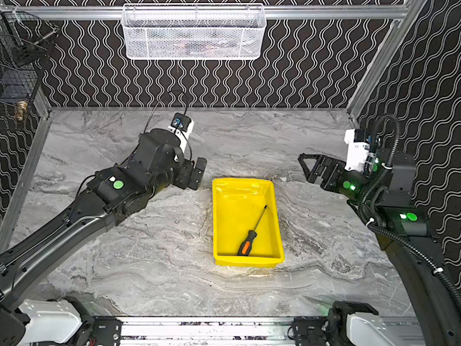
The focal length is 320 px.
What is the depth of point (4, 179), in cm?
101.0
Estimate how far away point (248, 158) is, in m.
1.084
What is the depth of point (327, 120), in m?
1.198
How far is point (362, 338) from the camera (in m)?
0.607
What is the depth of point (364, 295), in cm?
81.6
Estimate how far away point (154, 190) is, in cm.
56.7
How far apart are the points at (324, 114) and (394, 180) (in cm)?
71.2
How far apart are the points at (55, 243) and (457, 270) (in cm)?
91.2
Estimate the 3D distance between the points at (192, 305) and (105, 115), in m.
0.721
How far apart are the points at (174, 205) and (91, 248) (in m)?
0.266
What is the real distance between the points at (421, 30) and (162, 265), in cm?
99.2
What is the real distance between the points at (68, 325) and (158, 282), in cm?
27.7
